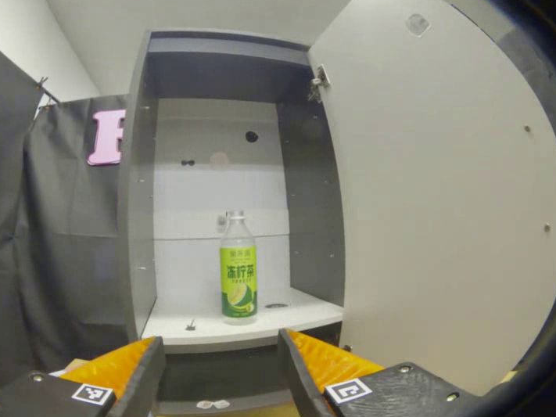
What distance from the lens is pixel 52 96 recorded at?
94.2cm

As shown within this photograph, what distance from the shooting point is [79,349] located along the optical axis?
59.1cm

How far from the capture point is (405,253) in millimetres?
314

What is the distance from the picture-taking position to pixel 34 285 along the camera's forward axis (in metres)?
0.568

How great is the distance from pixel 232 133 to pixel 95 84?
11.822 feet

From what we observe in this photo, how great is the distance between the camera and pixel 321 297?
52.5cm

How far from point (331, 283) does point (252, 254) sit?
19.6 cm

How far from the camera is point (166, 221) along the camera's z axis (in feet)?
1.899

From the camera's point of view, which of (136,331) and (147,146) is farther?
(147,146)

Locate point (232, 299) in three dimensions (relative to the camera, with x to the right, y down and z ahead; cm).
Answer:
(-7.0, 17.7, 39.7)

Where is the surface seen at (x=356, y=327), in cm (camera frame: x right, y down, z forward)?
(15.5, 23.5, 38.6)

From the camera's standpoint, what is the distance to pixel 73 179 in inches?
31.18

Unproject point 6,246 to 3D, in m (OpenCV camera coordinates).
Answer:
(-0.998, 0.185, 0.504)

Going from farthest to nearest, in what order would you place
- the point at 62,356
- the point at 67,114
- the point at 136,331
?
the point at 67,114
the point at 62,356
the point at 136,331

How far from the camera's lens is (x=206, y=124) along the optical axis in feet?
2.193

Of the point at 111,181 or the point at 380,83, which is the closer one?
the point at 380,83

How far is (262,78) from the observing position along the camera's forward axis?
575 mm

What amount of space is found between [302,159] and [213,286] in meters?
0.425

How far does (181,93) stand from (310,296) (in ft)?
2.320

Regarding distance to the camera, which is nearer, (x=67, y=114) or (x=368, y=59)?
(x=368, y=59)

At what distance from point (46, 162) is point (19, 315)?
0.802 m

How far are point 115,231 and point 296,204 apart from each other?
2.223 ft

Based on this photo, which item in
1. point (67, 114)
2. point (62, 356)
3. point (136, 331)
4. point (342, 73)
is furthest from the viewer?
point (67, 114)
